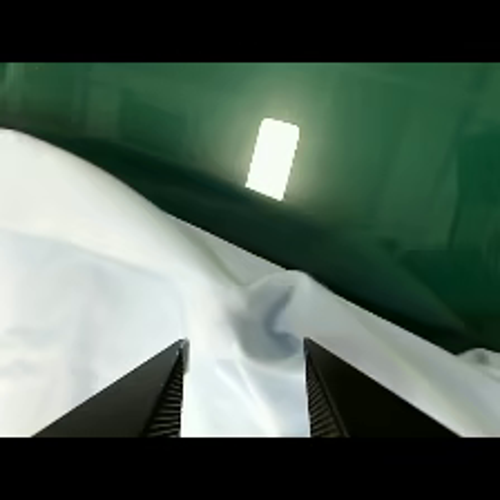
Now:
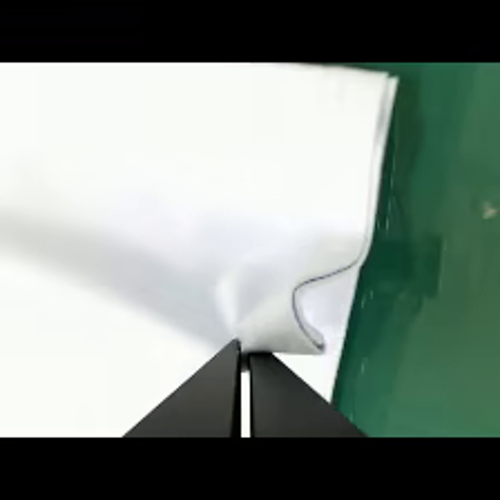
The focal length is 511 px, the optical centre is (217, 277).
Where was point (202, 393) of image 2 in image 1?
on the gripper
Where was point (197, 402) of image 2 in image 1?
on the gripper
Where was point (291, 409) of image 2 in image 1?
on the gripper
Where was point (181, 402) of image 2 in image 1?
on the gripper
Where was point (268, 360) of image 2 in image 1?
on the gripper
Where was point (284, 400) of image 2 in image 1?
on the gripper
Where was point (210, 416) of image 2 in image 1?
on the gripper
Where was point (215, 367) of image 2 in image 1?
on the gripper
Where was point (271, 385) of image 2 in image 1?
on the gripper
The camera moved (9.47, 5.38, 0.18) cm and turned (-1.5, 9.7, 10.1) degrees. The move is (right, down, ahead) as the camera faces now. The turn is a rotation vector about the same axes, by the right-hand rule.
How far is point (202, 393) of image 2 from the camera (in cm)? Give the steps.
Same point in image 1: it moves with the camera, so can't triangulate
Depth by eye ~ 12.4 cm
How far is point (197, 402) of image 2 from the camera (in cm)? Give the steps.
Same point in image 1: it moves with the camera, so can't triangulate
Depth by eye ~ 11.9 cm
